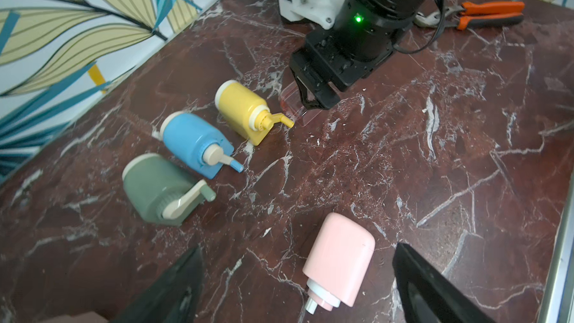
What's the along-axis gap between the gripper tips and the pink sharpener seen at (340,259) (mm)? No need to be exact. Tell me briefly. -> 70 millimeters.
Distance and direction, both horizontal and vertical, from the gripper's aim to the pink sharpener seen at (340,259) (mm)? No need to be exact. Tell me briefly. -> 40 millimeters right and 109 millimeters down in the gripper frame.
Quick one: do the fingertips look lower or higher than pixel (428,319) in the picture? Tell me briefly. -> The fingertips are higher in the picture.
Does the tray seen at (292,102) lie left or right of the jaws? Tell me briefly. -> Left, no doubt.
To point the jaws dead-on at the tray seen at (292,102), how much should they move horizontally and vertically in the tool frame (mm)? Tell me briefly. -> Move the gripper 12 millimeters left and 42 millimeters down.
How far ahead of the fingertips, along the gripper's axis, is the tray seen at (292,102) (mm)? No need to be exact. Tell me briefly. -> About 297 millimeters.
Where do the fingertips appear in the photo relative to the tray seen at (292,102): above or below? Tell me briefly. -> In the photo, the fingertips are below the tray seen at (292,102).
